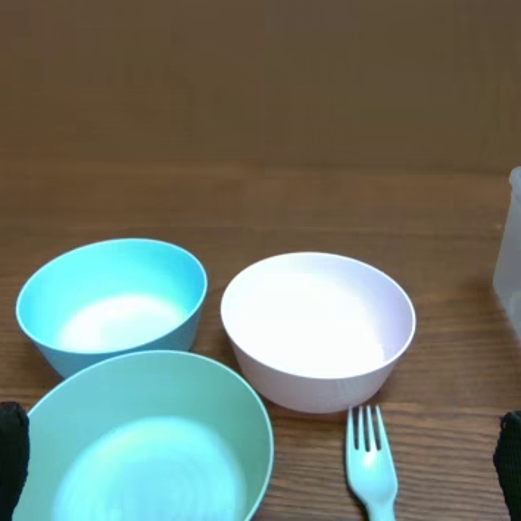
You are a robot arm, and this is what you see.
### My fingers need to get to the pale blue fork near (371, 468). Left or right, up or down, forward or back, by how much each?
2.2 inches right, 5.3 inches down, 4.0 inches forward.

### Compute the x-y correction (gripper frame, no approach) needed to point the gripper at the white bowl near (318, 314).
1.5 inches right, 4.6 inches down.

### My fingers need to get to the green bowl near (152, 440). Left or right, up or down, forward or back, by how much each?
2.5 inches left, 5.3 inches down, 4.8 inches forward.

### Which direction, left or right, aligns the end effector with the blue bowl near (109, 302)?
Left.

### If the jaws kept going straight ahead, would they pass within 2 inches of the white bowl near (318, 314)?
No.

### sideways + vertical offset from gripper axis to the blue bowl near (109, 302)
4.6 inches left, 4.6 inches down.

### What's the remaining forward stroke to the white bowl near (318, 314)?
8.7 inches.

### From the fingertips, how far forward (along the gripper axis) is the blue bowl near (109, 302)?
9.3 inches.

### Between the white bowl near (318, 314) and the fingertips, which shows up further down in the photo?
The fingertips.

